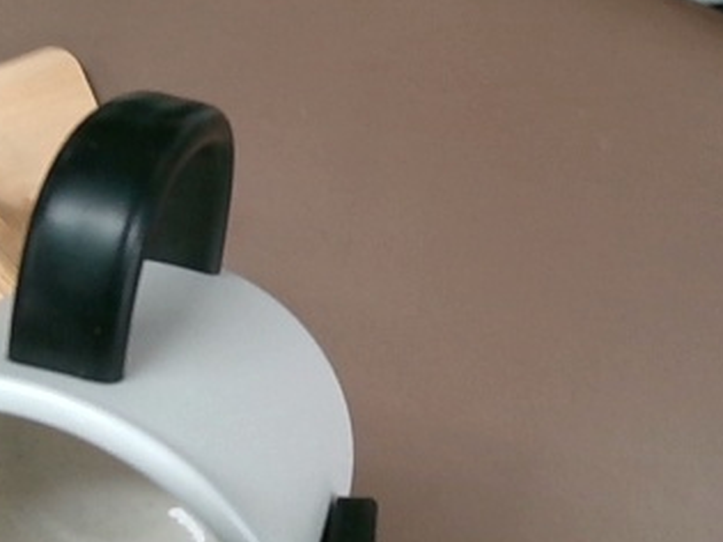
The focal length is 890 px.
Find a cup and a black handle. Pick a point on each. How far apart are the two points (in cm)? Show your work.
Cup: pixel (177, 393), depth ≈ 12.9 cm
Black handle: pixel (120, 237), depth ≈ 11.7 cm
Offset in the image plane ≈ 2.3 cm
Depth offset = 12.9 - 11.7 = 1.2 cm
Straight-line distance = sqrt(offset in the image plane^2 + depth offset^2) = sqrt(2.3^2 + 1.2^2) = 2.6 cm
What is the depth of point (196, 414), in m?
0.128
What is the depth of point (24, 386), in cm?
11.4
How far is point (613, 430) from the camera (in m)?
0.483
